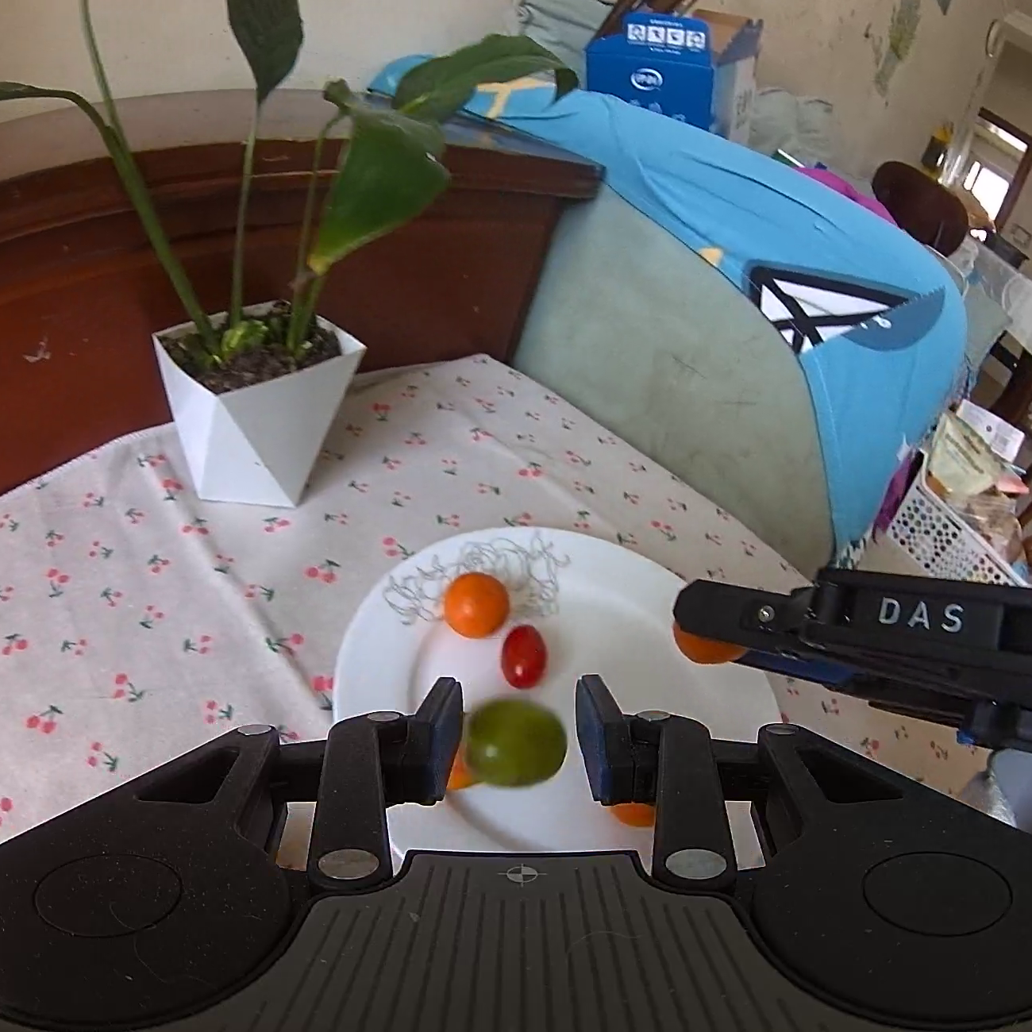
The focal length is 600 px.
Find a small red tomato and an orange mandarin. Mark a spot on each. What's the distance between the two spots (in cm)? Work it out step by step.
Small red tomato: at (525, 656), depth ≈ 24.8 cm
Orange mandarin: at (475, 604), depth ≈ 25.4 cm
Gap in the image plane ≈ 3.0 cm
Depth gap = 25.4 − 24.8 = 0.6 cm
Straight-line distance = √(gap in the image plane² + depth gap²) = √(3.0² + 0.6²) = 3.1 cm
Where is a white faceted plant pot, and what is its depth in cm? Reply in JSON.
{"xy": [257, 421], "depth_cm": 24.7}
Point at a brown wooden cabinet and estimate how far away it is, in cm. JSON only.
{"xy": [47, 318], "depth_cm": 20.4}
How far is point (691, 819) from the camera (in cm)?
7.0
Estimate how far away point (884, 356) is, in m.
0.316
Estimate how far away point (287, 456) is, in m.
0.278
